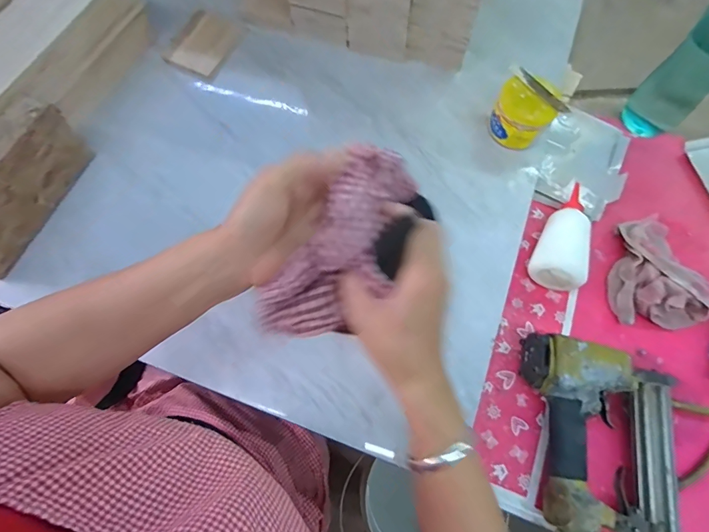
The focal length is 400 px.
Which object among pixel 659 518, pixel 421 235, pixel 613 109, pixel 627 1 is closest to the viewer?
pixel 421 235

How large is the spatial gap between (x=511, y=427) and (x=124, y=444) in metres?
0.393

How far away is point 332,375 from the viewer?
0.468 meters

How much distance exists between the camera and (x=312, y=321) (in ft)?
1.101

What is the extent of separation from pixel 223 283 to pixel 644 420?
46.5 cm

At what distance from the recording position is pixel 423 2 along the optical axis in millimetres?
533

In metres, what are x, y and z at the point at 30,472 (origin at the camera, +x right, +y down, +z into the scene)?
(-0.178, 0.113, 0.218)

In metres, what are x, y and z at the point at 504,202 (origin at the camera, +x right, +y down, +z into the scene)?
(0.204, -0.087, 0.540)

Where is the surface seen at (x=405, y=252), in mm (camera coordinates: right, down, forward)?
(38, -10, 295)

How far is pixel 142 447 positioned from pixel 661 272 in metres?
0.593

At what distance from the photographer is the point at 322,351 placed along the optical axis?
472 mm

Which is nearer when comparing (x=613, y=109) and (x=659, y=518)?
(x=659, y=518)

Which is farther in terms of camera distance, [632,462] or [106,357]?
[632,462]

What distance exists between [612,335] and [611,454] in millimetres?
142

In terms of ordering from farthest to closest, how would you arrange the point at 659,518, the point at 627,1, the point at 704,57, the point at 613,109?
the point at 627,1 → the point at 613,109 → the point at 704,57 → the point at 659,518

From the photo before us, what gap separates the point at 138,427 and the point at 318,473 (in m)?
0.299

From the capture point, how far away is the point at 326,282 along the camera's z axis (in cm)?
33.3

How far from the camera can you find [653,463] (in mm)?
422

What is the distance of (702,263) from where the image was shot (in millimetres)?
534

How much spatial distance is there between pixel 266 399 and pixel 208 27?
57.5 cm

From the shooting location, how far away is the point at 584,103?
62.4 centimetres

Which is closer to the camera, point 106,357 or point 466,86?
point 106,357

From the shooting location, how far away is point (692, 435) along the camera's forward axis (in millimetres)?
457
